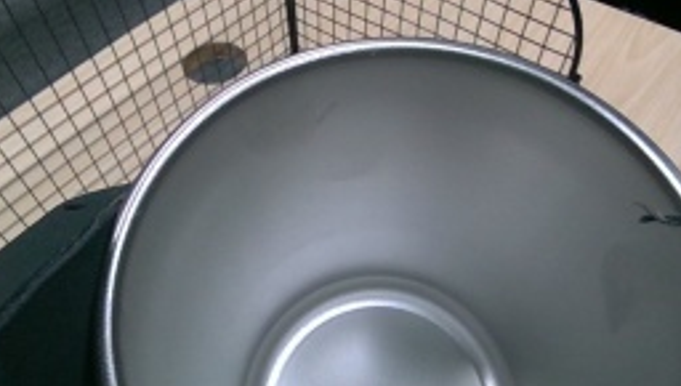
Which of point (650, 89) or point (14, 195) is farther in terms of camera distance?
point (650, 89)

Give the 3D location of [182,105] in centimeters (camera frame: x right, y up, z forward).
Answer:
(-11.6, 6.5, 42.8)

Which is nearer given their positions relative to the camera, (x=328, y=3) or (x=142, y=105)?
(x=142, y=105)

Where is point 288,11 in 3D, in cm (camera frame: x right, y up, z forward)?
(-3.7, 13.0, 41.2)

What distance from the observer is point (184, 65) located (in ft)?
1.482

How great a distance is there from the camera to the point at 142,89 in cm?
43.3

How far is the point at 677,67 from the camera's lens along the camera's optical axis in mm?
447

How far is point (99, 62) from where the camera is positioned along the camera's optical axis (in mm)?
458

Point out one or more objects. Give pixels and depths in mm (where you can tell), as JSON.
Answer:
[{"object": "small dark round disc", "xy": [216, 65], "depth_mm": 454}, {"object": "shiny stainless-steel cup", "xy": [418, 291]}]

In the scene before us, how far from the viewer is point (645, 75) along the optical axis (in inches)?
17.39

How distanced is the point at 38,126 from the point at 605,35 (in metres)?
0.446

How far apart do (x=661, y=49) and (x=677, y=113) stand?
0.074 meters

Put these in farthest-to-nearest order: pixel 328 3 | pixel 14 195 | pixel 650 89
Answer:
pixel 328 3 > pixel 650 89 > pixel 14 195

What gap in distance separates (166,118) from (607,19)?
371 millimetres

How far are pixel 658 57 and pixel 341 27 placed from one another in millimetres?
258

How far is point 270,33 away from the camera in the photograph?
18.72 inches

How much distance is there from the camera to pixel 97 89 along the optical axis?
0.438 meters

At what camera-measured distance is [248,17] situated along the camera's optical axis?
1.604 ft
